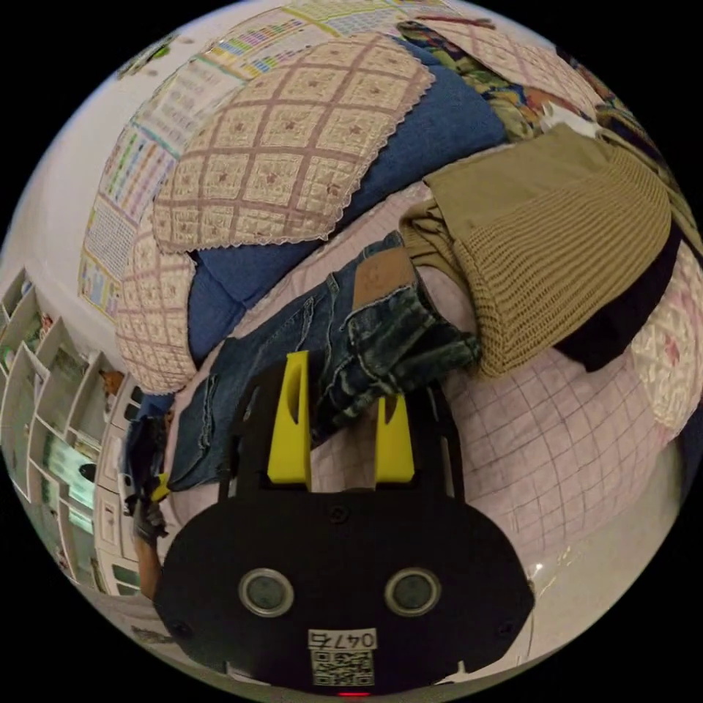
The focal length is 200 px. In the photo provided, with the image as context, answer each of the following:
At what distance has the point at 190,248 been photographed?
64.0 centimetres

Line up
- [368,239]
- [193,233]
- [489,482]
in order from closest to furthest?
[489,482] → [368,239] → [193,233]

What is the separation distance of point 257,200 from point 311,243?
9.37 inches

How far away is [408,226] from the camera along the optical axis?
0.350 meters

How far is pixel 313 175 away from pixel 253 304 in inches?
22.14

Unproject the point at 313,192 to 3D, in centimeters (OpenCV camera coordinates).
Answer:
(-12.4, -48.4, 48.9)

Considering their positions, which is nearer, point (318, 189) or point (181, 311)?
point (318, 189)

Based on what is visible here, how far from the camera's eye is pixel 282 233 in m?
0.568

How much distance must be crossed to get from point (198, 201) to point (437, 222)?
84.6cm

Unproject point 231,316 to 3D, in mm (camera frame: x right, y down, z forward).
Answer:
(-573, -182, 842)

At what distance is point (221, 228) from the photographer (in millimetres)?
557

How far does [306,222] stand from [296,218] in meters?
0.033

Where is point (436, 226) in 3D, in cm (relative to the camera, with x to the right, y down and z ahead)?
(12.9, -20.3, 27.1)

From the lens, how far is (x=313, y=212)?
53.3 cm

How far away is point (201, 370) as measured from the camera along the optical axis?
0.929 m

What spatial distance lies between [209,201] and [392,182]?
646 mm

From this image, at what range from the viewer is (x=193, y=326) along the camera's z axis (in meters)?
0.797

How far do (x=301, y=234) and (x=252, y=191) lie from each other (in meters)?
0.233

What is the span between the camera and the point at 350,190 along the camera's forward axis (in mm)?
490

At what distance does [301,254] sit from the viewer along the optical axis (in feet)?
2.143

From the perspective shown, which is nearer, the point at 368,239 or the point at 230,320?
the point at 368,239

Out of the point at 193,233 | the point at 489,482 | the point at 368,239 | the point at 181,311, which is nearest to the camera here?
the point at 489,482

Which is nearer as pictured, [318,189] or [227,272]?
[318,189]
